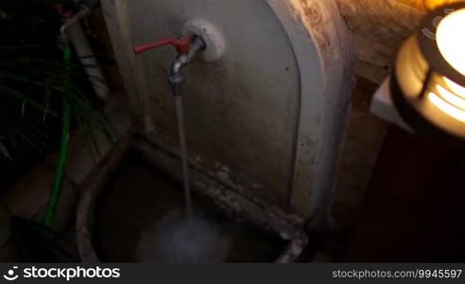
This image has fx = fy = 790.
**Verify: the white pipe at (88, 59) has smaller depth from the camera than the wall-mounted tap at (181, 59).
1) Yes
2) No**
2

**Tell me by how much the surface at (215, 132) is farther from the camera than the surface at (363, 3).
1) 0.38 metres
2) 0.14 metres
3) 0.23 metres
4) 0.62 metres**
1

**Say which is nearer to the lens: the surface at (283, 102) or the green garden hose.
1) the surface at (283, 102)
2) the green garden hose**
1

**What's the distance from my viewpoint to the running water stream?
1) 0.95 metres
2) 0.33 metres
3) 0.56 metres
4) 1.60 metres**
4

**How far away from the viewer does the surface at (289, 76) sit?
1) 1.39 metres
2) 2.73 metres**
1

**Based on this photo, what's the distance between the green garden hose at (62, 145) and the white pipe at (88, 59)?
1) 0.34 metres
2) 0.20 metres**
2

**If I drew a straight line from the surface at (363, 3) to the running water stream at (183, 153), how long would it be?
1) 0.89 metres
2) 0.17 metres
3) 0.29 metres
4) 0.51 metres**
4

